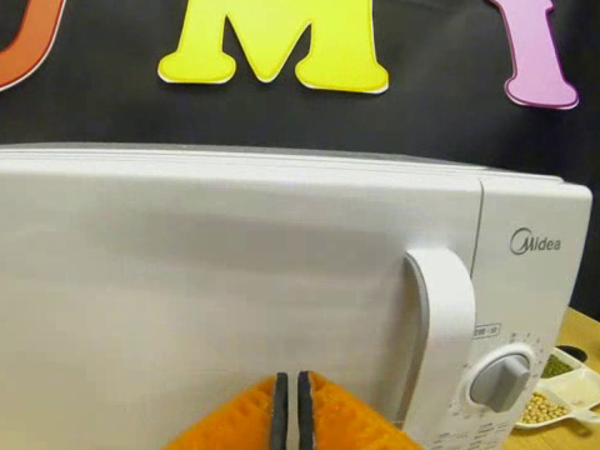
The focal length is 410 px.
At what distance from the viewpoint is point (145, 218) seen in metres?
0.137

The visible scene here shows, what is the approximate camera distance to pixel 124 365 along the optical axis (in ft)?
0.488

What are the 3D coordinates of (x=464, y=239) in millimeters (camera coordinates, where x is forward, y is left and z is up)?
(155, -68, -7)

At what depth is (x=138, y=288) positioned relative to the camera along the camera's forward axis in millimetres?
142

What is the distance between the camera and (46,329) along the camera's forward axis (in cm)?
14.1

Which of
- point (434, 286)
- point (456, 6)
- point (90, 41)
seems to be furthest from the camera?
point (456, 6)

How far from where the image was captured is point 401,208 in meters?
0.148

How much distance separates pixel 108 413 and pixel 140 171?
12.9 centimetres

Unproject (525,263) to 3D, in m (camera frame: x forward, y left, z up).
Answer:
(0.162, -0.103, -0.021)

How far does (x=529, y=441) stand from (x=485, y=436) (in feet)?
0.414

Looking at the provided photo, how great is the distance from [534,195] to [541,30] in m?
0.642

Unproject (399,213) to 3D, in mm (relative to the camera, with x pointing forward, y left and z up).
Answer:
(149, -38, 5)

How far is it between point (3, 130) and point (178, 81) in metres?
0.277

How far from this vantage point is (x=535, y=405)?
0.288 metres

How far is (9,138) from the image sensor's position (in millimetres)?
449

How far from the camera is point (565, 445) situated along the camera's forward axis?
0.233 m

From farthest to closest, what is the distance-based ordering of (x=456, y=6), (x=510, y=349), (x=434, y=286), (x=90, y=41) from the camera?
(x=456, y=6) > (x=90, y=41) > (x=510, y=349) > (x=434, y=286)

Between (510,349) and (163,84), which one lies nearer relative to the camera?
(510,349)

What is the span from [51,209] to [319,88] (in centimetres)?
48.2

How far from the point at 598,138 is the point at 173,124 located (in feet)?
2.465

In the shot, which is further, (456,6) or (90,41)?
(456,6)

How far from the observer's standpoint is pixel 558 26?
0.549 meters

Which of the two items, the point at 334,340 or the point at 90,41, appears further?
the point at 90,41
